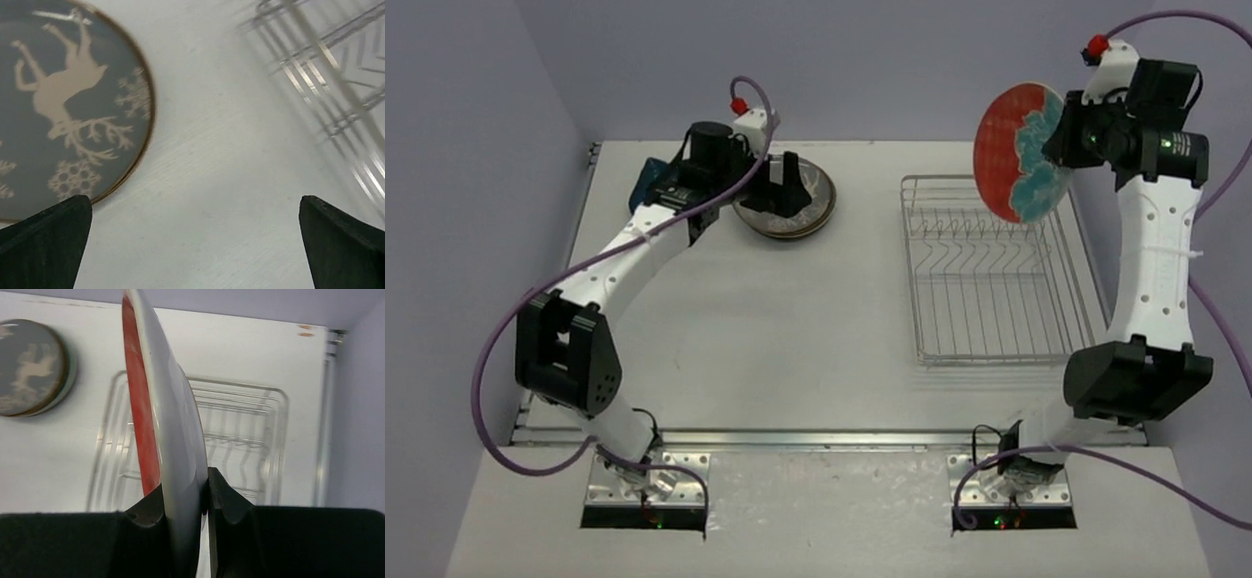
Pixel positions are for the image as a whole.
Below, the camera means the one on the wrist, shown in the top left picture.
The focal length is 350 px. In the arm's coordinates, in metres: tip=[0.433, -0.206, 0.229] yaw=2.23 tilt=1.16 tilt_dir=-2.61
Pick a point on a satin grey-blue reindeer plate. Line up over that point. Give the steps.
Satin grey-blue reindeer plate: pixel (26, 98)
Spot straight below the gripper: (141, 233)
Error right in the image ≈ -0.113 m
Error up in the image ≈ 0.114 m
Image right, in the arm's axes = (cos(yaw), sin(yaw)) = (cos(2.23), sin(2.23)) = (-0.612, 0.790)
Image up, in the arm's axes = (-sin(yaw), cos(yaw)) = (-0.790, -0.612)
Move = error right * image right + error up * image up = -0.113 * (-0.612, 0.790) + 0.114 * (-0.790, -0.612) = (-0.021, -0.159) m
New position = tip + move = (0.433, -0.206) + (-0.021, -0.159) = (0.412, -0.365) m
Length of the move = sqrt((-0.021)^2 + (-0.159)^2) = 0.160 m
Lined up before the move (within 0.02 m)? 0.160 >= 0.02, so no
